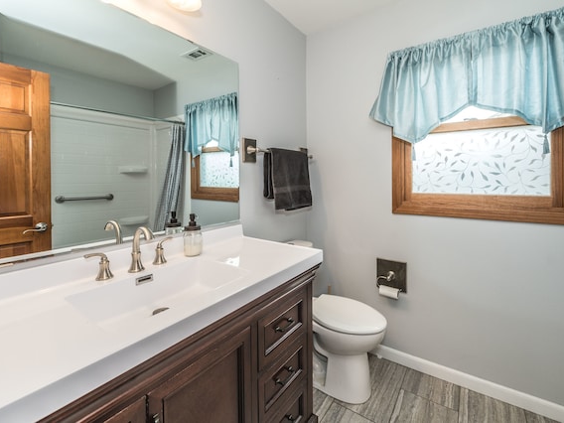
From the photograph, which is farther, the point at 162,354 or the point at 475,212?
the point at 475,212

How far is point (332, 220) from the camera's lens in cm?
211

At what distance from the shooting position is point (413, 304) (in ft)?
5.89

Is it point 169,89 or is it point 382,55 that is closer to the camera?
point 169,89

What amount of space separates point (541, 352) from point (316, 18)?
7.85 feet

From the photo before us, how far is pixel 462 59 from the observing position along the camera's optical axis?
151cm

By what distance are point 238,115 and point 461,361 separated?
196 centimetres

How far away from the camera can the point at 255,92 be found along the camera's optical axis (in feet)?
5.68

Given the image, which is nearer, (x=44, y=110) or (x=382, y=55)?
(x=44, y=110)

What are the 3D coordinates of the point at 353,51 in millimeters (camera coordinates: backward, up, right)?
(-1917, 1096, 496)

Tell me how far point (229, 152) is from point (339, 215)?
36.8 inches

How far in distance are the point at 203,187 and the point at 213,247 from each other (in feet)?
1.04

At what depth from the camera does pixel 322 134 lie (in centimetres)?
210

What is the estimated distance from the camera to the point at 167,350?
2.21ft

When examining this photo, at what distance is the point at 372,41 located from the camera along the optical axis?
72.1 inches

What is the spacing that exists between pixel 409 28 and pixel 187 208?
1682 millimetres

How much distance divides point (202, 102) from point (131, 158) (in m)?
0.46

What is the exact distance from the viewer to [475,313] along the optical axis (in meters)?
1.60

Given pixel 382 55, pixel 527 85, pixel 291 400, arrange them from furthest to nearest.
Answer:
pixel 382 55
pixel 527 85
pixel 291 400

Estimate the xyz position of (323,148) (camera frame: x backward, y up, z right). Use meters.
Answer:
(-2.10, 0.47, 0.31)

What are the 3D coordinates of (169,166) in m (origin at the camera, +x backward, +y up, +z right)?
(-1.33, 0.21, -0.52)

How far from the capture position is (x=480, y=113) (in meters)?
1.53

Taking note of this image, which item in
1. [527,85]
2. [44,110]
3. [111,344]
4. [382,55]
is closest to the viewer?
[111,344]
